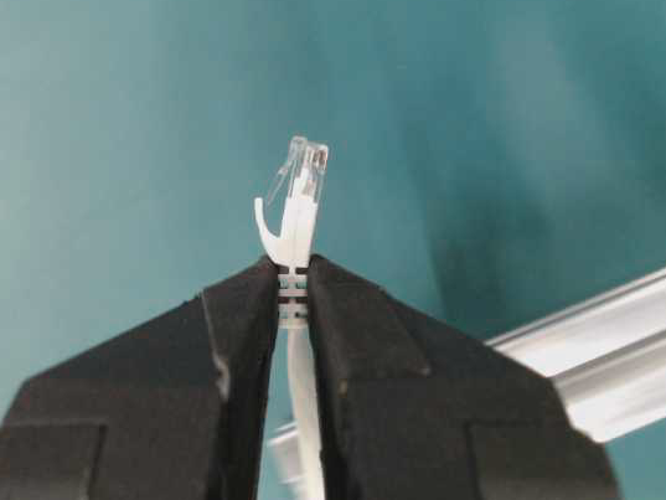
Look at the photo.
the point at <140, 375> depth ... 0.084m
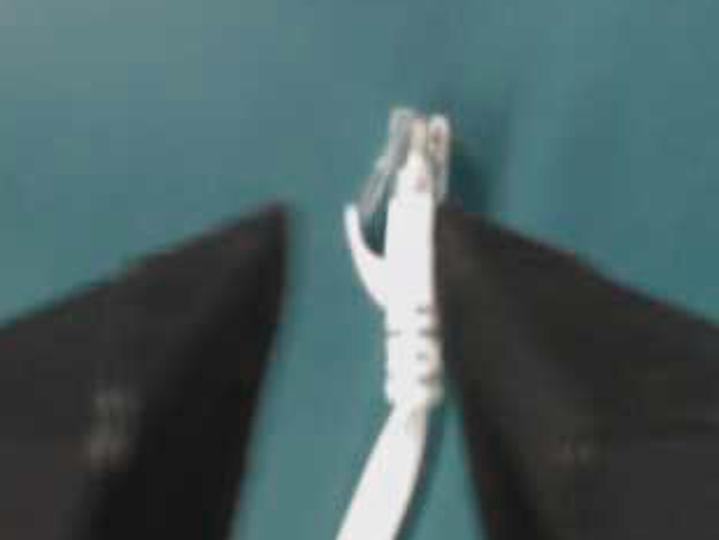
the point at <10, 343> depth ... 0.104m
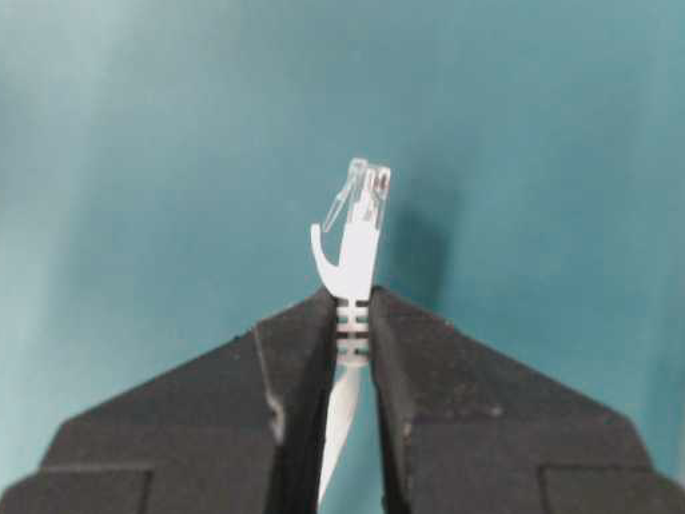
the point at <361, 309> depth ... 0.157m
